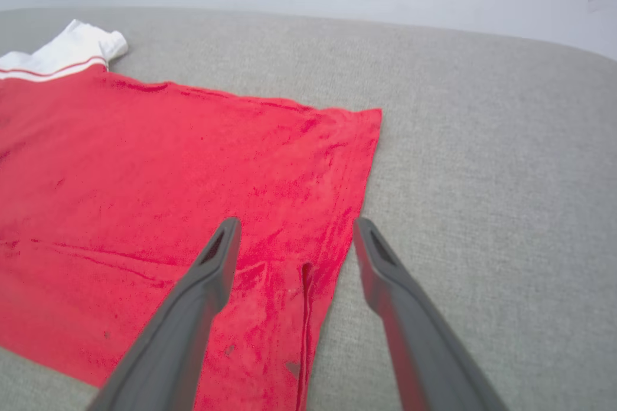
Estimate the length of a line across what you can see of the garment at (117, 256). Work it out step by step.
Actual span: about 24.9 cm
Edge pixels: (81, 380), (169, 82)
Apparent span = sqrt((169 - 81)^2 + (380 - 82)^2) = 311 px
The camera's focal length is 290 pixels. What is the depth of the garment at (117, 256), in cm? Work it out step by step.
Distance = focal length * actual span / apparent span = 290 * 24.9 / 311 = 23.2 cm
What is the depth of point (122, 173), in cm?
22.5
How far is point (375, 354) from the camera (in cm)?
15.9
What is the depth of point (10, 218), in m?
0.217
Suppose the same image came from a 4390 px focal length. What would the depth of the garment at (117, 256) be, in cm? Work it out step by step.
Distance = focal length * actual span / apparent span = 4390 * 24.9 / 311 = 351.5 cm
